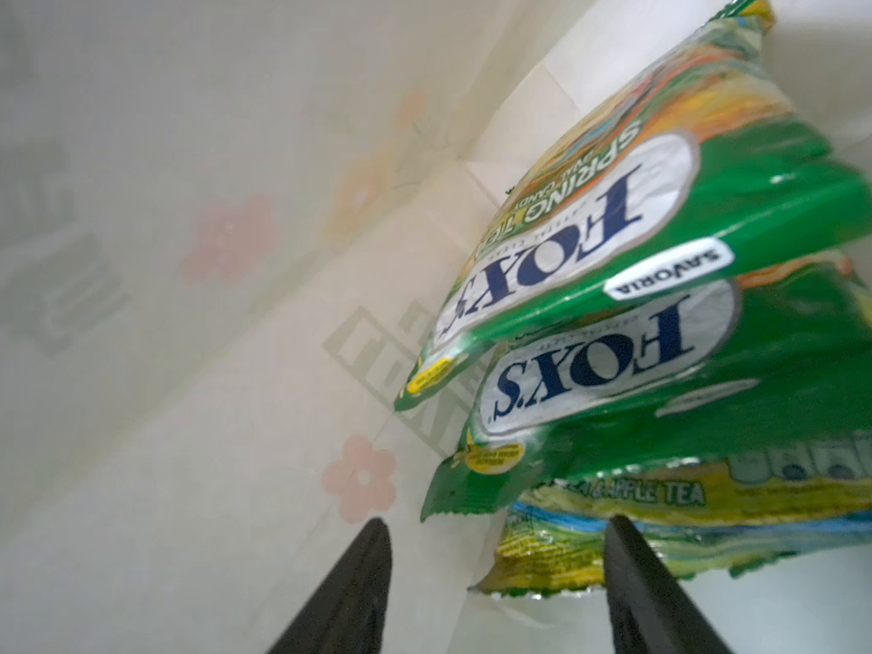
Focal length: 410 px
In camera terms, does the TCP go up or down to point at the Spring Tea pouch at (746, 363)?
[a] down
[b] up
b
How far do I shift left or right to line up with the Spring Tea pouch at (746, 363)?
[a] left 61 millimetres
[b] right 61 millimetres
b
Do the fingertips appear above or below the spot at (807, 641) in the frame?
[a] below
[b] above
b
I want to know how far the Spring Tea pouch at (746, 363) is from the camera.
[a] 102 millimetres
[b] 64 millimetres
a
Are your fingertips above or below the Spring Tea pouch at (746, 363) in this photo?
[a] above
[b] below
b
